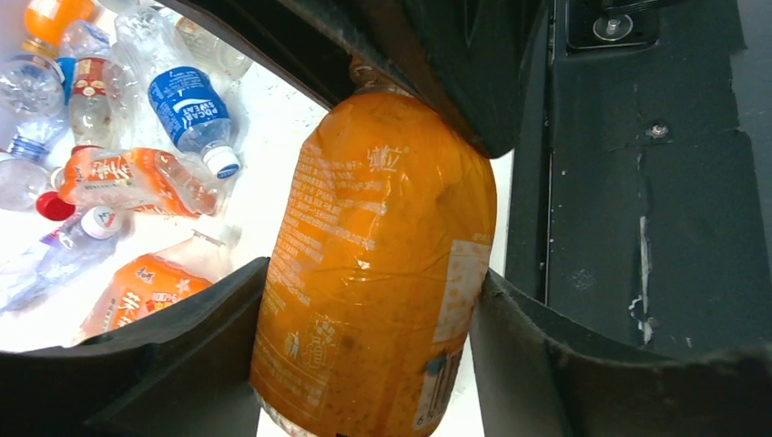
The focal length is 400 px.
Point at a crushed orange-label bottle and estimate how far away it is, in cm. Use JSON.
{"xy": [379, 268], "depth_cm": 8.6}
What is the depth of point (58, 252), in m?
0.42
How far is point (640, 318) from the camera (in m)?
0.26
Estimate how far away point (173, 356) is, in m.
0.07
